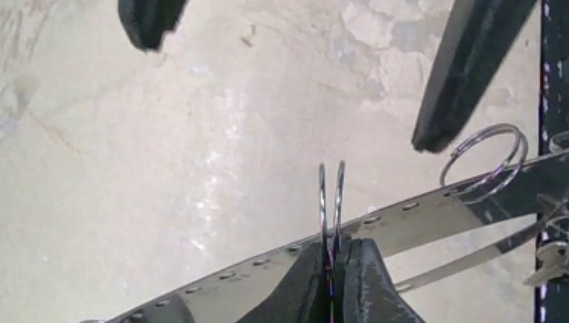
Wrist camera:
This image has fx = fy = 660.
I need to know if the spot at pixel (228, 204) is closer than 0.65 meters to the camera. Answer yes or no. Yes.
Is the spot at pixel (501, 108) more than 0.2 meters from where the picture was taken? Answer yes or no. Yes.
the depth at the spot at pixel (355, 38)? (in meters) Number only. 0.434
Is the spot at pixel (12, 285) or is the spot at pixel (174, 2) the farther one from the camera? spot at pixel (12, 285)
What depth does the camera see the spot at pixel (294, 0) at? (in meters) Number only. 0.457
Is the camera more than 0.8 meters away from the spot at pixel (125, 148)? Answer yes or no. No.
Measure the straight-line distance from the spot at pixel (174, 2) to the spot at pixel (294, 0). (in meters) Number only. 0.372
